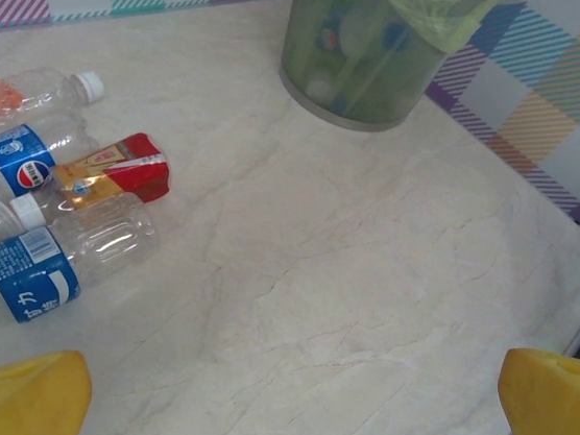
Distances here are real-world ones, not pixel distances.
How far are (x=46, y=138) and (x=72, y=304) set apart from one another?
150 millimetres

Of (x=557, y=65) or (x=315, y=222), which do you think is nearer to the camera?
(x=315, y=222)

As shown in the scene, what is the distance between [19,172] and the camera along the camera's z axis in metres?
0.35

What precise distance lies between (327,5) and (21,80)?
33.2cm

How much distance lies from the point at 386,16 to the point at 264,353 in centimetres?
36.6

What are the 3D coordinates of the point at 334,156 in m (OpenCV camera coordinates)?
(0.058, -0.078, 0.532)

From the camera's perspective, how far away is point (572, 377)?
74 mm

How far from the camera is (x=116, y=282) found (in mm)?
359

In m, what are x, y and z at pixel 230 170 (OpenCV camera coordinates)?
(-0.069, -0.054, 0.471)

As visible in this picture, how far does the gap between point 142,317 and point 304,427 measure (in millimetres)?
161

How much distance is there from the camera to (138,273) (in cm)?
36.9

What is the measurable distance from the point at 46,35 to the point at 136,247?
381 mm

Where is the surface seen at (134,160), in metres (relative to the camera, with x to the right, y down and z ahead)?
(-0.141, -0.052, 0.370)

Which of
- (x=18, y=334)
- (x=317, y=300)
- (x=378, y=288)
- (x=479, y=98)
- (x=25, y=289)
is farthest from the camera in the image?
(x=479, y=98)

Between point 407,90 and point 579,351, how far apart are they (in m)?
0.36

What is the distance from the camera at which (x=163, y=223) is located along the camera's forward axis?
1.335 ft

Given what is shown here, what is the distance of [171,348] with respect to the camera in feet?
1.11

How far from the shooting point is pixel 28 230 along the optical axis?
0.33 meters

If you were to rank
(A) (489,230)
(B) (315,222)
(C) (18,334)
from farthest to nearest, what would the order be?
(A) (489,230) > (B) (315,222) > (C) (18,334)

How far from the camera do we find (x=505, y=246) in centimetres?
51.7

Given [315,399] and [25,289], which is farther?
[315,399]

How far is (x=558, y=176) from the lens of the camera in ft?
2.15

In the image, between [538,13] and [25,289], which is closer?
[25,289]
